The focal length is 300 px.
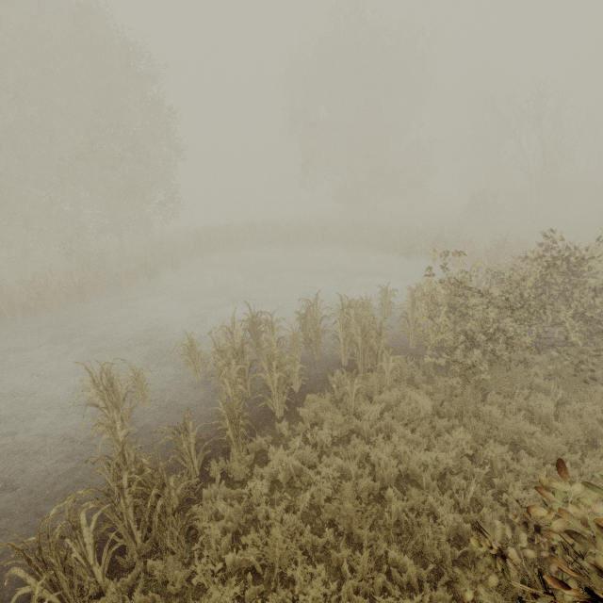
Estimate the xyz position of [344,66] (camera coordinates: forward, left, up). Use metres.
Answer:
(26.30, -3.74, 20.50)

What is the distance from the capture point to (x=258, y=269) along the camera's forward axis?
63.5 feet

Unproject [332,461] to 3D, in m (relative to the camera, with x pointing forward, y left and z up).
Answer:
(5.69, -0.58, -3.01)

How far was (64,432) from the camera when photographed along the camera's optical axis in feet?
23.6

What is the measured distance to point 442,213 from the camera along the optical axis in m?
33.8

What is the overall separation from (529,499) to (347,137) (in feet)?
106

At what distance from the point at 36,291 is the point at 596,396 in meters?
20.3

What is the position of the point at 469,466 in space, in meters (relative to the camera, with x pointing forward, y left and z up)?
(5.50, -3.07, -3.02)

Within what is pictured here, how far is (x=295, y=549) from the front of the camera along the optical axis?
4332 mm

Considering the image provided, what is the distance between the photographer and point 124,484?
167 inches

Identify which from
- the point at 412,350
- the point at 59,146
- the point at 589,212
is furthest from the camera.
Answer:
the point at 589,212

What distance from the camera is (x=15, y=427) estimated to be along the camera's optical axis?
750 cm

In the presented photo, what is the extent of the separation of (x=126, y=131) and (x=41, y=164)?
7.71m

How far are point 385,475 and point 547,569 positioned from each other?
7.53ft

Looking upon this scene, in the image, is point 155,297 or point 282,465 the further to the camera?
point 155,297

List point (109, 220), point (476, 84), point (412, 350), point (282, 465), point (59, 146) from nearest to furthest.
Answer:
point (282, 465), point (412, 350), point (59, 146), point (109, 220), point (476, 84)

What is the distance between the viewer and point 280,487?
5512 millimetres

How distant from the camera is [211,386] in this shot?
8.45 metres

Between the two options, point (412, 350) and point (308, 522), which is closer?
point (308, 522)

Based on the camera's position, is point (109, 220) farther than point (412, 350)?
Yes

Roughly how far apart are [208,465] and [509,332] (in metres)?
6.63

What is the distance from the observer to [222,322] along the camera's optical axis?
12359 millimetres

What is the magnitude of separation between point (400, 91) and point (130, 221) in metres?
31.1
